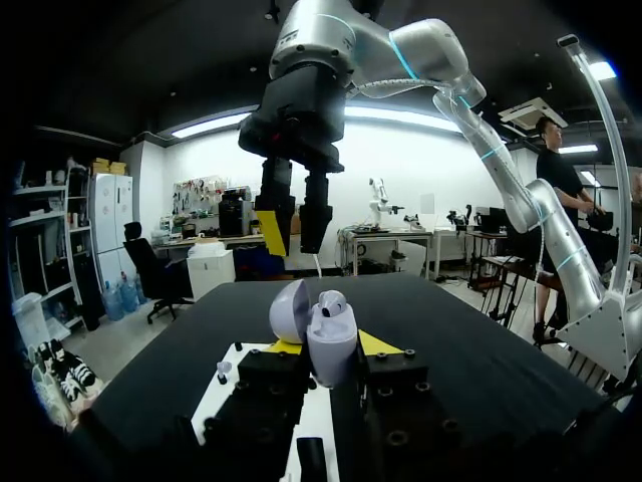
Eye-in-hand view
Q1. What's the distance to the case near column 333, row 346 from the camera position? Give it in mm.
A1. roughly 90 mm

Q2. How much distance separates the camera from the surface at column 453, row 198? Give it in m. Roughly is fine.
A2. roughly 3.13 m

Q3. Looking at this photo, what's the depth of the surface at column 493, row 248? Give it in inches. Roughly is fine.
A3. roughly 105 in

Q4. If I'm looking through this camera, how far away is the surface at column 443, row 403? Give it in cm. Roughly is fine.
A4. roughly 18 cm

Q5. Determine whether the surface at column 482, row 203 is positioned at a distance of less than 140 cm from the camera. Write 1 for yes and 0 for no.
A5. 0

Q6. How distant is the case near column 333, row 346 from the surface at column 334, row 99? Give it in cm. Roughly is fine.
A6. roughly 20 cm

